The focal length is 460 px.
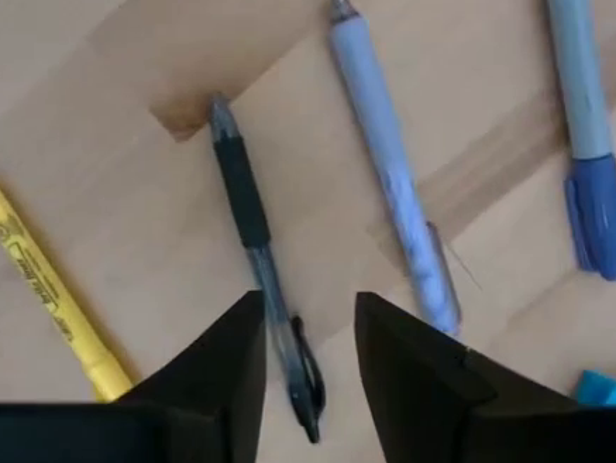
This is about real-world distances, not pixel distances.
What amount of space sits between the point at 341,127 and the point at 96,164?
0.089 meters

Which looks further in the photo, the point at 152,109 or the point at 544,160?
the point at 544,160

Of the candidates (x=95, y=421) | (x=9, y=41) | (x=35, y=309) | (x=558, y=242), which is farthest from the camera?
(x=558, y=242)

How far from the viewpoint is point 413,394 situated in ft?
0.245

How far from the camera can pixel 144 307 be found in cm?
17.0

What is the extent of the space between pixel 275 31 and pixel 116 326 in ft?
0.407

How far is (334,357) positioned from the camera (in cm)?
18.7

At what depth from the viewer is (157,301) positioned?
17.0 centimetres

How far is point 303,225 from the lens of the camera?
172 mm

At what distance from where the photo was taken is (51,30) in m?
0.144

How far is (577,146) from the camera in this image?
0.173 meters

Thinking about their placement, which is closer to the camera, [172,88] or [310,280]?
[172,88]

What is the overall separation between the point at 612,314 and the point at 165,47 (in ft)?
0.677

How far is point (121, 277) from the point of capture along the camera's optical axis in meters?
0.166

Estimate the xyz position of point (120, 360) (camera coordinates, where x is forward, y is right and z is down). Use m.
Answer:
(0.173, -0.075, 0.051)

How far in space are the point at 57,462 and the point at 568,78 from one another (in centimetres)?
18.8

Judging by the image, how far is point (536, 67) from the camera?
0.171m

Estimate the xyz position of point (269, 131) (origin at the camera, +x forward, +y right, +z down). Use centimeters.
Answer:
(16.3, -1.4, -3.6)

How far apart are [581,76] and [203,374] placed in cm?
16.7

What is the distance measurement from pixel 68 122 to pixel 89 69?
20mm

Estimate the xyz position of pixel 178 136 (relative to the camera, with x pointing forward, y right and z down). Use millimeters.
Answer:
(158, -47, -34)

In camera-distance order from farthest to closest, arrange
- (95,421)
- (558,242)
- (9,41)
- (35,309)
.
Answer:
1. (558,242)
2. (35,309)
3. (9,41)
4. (95,421)

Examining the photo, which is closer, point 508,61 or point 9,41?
point 9,41
